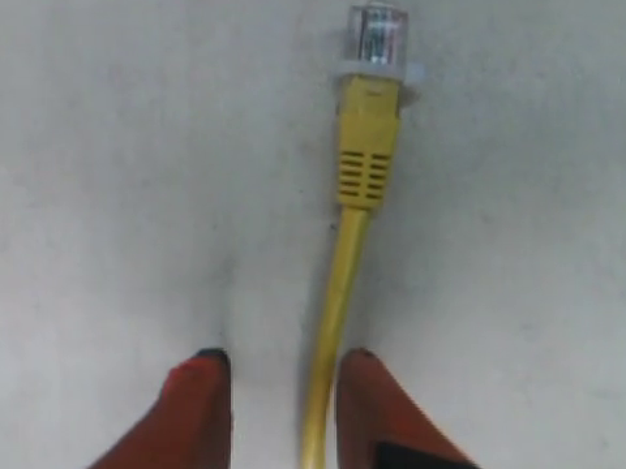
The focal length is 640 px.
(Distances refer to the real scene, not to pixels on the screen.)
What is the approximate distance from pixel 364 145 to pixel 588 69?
51 millimetres

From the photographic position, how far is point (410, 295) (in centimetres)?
13.5

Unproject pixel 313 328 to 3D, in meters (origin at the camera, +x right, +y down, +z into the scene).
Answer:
(0.000, 0.020, 0.134)

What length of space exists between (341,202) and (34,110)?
6.7 centimetres

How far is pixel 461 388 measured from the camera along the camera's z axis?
5.31 inches

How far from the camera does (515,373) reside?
0.135m

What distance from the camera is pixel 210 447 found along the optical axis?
0.093m

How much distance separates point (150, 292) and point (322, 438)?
0.152 feet

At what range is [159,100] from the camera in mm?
133

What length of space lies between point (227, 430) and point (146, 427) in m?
0.027

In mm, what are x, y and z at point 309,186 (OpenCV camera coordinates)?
(-1, -10, 134)

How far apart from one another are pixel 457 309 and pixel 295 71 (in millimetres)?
60

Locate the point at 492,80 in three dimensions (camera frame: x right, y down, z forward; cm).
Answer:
(3.7, -3.2, 13.5)

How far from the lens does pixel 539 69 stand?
13.6 cm

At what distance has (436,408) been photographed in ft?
0.442

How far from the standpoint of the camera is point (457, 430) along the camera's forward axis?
0.442 feet

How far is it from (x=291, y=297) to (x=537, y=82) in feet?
0.222

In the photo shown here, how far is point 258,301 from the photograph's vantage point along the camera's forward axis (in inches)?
5.26
